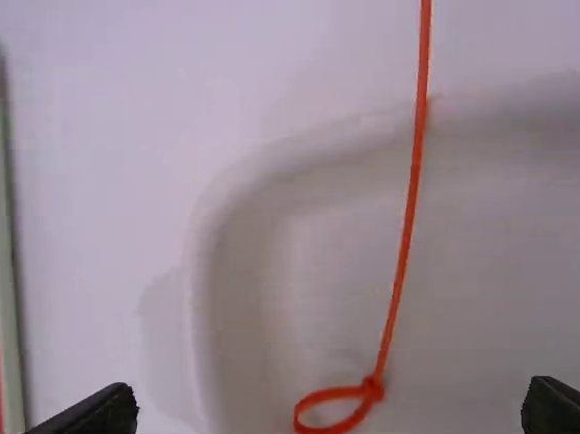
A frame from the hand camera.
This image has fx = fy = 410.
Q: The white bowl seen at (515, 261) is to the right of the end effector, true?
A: Yes.
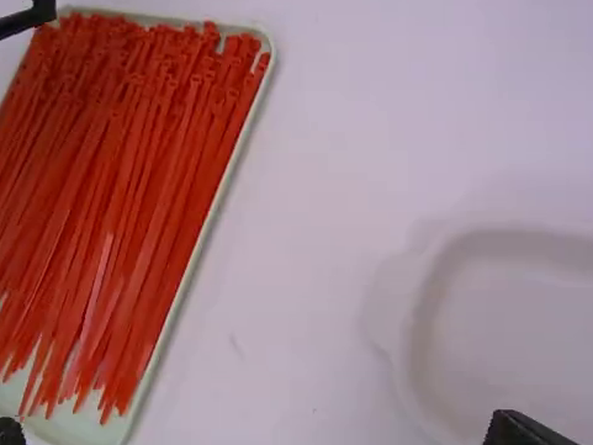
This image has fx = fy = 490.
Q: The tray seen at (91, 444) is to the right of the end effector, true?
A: No.
